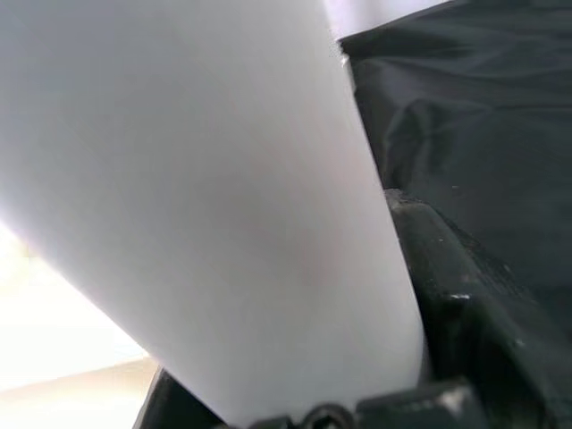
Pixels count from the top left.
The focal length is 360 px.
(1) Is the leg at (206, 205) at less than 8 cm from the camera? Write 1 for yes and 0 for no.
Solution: 1
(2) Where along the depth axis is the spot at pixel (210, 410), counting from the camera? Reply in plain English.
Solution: Around 6 cm.
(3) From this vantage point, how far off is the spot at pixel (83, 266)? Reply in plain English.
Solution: I'd say 5 cm.
